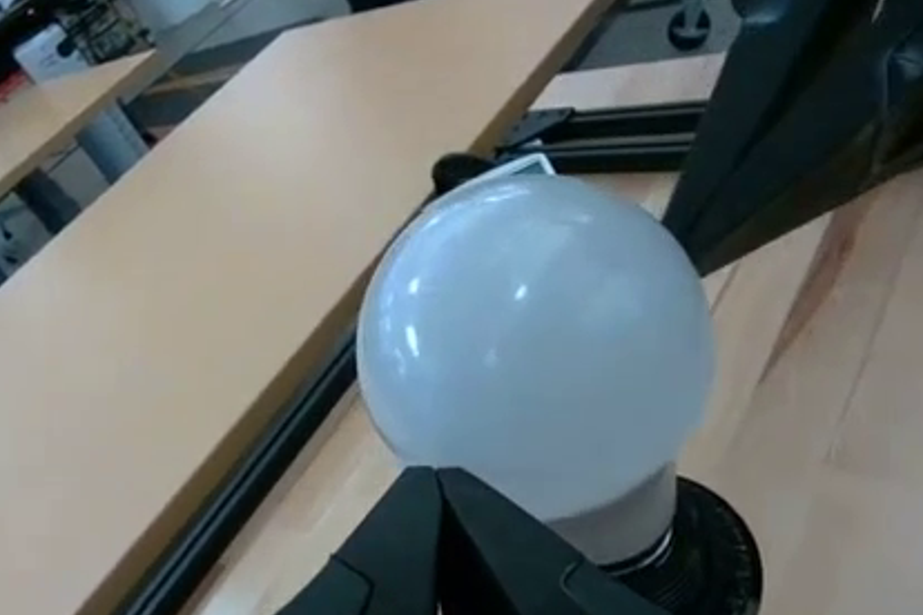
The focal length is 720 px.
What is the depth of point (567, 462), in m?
0.120
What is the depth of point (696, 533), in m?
0.162
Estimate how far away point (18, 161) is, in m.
1.577
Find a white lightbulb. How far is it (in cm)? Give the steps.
Position in the image: (536, 333)
Endpoints: (381, 262), (694, 424)
Apparent size = √((694 - 381)² + (424 - 262)²) = 352 px
True size ≈ 6.2 cm
Depth = focal length × true size / apparent size = 720 × 6.2 / 352 = 12.7 cm
